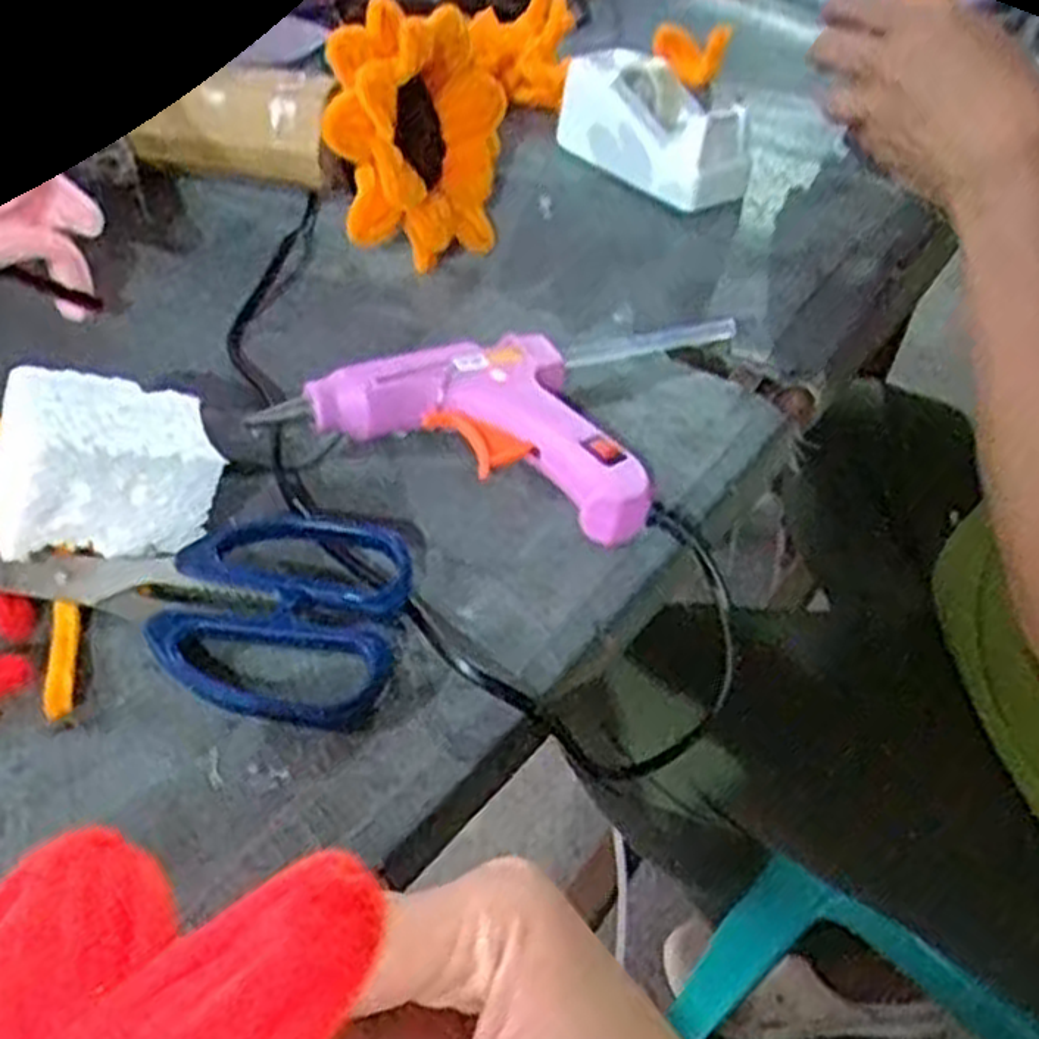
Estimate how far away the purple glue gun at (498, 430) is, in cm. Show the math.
Edge pixels: (272, 406), (643, 531)
Physical size ≈ 14.8 cm
Size in the image = √((643 − 272)² + (531 − 406)²) = 391 px
Focal length ≈ 1110 px
Depth = focal length × physical size ÷ size in the image = 1110 × 14.8 ÷ 391 = 42.0 cm
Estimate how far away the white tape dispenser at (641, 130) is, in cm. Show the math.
Edge pixels: (564, 82), (748, 182)
Physical size ≈ 10.5 cm
Size in the image = √((748 − 564)² + (182 − 82)²) = 209 px
Depth = focal length × physical size ÷ size in the image = 1110 × 10.5 ÷ 209 = 55.8 cm
